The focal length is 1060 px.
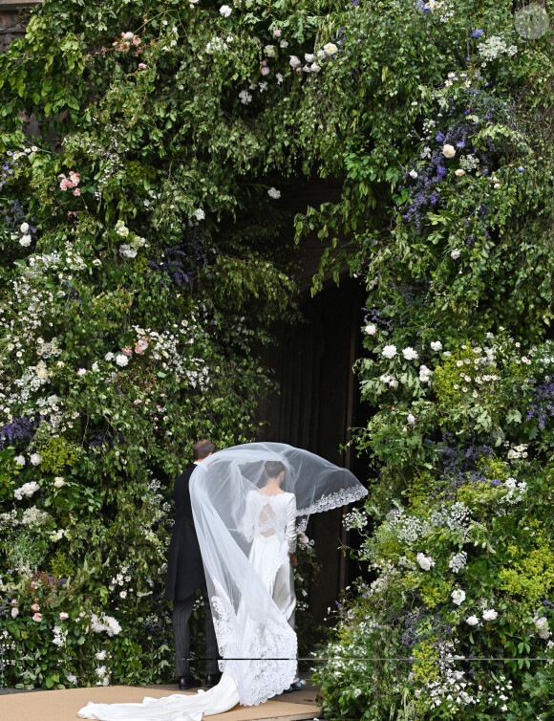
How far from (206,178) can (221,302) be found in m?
1.07

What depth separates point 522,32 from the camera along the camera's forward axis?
7.08 meters

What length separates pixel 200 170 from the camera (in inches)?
325

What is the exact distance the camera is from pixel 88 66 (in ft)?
27.1

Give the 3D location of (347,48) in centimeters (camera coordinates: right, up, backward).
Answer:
(48, 212, -721)

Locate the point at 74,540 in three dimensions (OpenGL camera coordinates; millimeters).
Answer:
(-1431, -1269, -7473)

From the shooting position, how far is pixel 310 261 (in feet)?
31.7

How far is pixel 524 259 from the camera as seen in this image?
276 inches

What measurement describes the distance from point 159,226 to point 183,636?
3066 mm

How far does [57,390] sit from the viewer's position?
779 centimetres

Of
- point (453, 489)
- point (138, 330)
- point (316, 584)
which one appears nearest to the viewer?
point (453, 489)

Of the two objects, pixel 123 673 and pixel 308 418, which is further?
pixel 308 418

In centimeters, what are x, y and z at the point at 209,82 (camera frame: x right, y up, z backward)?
(-51, 209, -797)

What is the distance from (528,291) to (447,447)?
117 centimetres

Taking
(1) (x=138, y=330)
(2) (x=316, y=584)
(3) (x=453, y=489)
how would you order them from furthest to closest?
(2) (x=316, y=584), (1) (x=138, y=330), (3) (x=453, y=489)

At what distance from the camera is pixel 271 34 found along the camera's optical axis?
796cm

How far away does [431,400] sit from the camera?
7094 mm

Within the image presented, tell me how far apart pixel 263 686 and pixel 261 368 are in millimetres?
2948

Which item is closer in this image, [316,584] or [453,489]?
[453,489]

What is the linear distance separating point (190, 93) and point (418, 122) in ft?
6.01

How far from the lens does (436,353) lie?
6.99m

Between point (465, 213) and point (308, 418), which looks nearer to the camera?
point (465, 213)

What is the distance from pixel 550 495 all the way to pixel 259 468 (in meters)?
1.83
